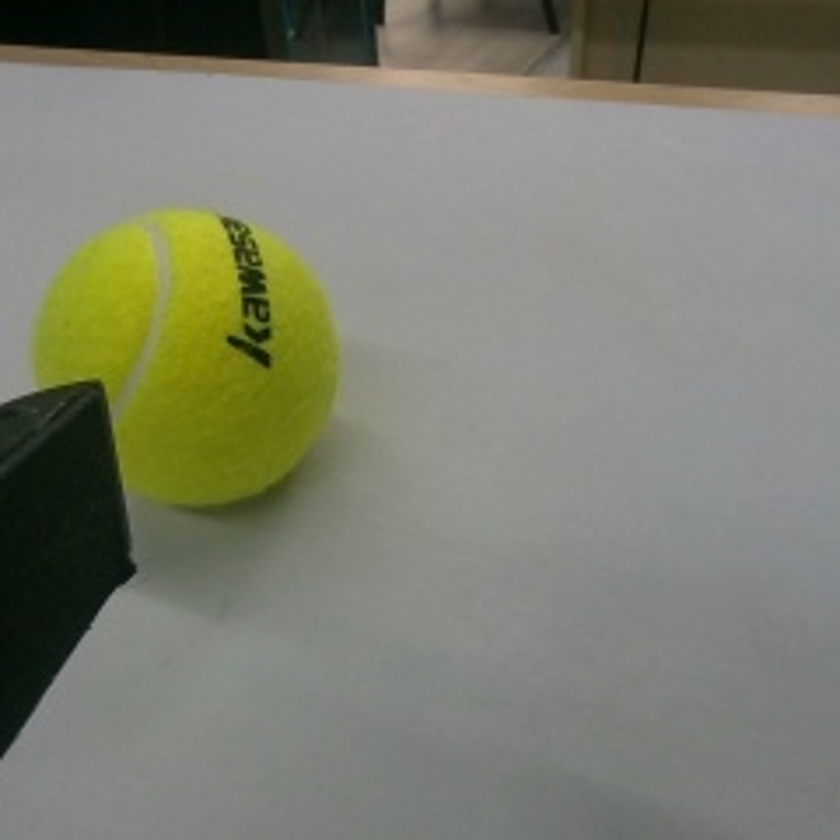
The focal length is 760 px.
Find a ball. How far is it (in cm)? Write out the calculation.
Location: (187, 358)
Endpoints: (95, 235), (296, 468)
Size in pixels = sqrt((296 - 95)**2 + (468 - 235)**2) = 308 px
True size ~ 6.5 cm
Depth = focal length * true size / size in pixels = 760 * 6.5 / 308 = 16.0 cm
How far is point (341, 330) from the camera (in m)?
0.24
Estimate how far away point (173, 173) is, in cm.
34.5
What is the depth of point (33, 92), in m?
0.45
